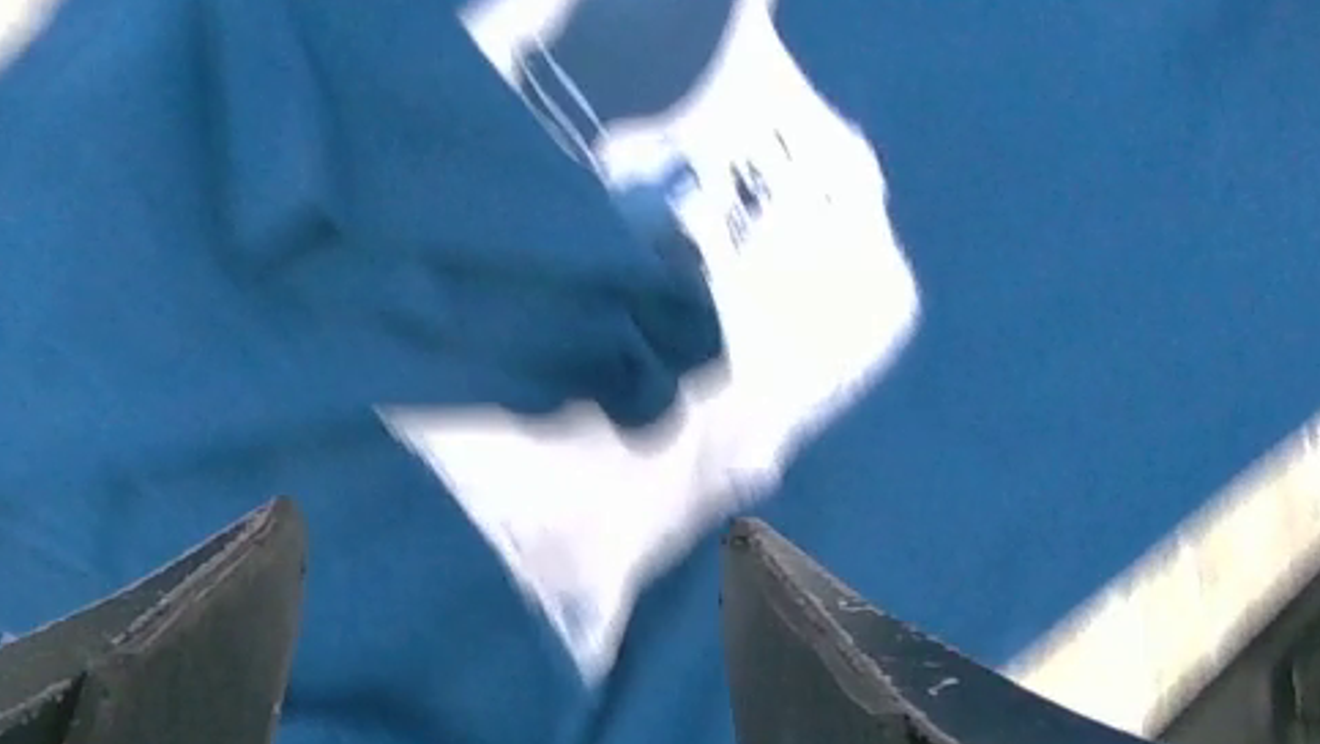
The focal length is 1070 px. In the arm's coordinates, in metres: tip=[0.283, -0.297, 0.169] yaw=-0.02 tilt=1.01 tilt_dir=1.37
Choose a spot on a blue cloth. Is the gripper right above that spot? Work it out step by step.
Blue cloth: pixel (247, 211)
Going straight down, the gripper lands at: (381, 524)
Gap right in the picture ~ -0.039 m
Gap up in the picture ~ 0.081 m
Picture right, in the arm's axes = (cos(yaw), sin(yaw)) = (cos(-0.02), sin(-0.02)) = (1.000, -0.020)
Picture up, in the arm's axes = (-sin(yaw), cos(yaw)) = (0.020, 1.000)
Move = gap right * picture right + gap up * picture up = -0.039 * (1.000, -0.020) + 0.081 * (0.020, 1.000) = (-0.037, 0.082) m
New position = tip + move = (0.283, -0.297) + (-0.037, 0.082) = (0.246, -0.215) m
Length of the move = sqrt((-0.037)**2 + 0.082**2) = 0.090 m
Lined up (within 0.02 m)? 0.090 >= 0.02, so no
